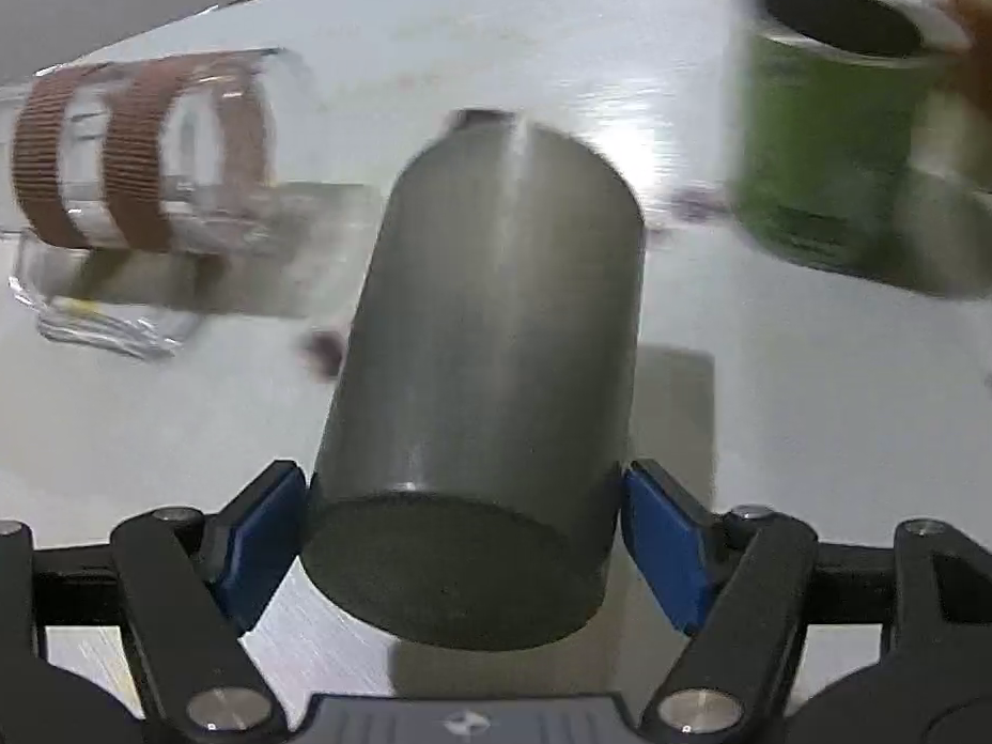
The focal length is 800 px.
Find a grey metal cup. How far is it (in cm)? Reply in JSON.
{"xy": [468, 459], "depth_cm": 12.0}
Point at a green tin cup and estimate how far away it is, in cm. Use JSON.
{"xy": [842, 59], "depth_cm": 20.5}
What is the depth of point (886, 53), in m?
0.236
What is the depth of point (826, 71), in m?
0.210
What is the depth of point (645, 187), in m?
0.299
